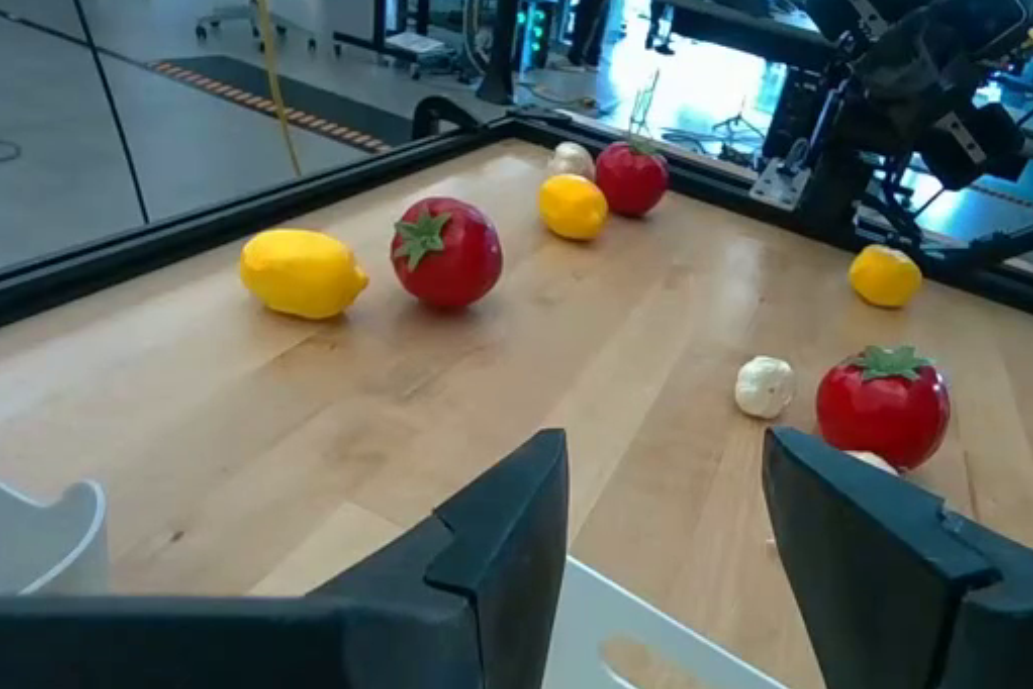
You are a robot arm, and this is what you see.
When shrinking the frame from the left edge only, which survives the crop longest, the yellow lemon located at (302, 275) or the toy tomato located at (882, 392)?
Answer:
the toy tomato
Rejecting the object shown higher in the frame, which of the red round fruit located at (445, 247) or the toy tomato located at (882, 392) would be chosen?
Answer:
the toy tomato
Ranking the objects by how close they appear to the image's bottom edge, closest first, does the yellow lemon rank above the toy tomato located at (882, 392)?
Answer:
no
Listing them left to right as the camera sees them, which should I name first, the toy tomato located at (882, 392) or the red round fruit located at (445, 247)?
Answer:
the red round fruit
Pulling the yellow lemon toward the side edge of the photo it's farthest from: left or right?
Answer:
right
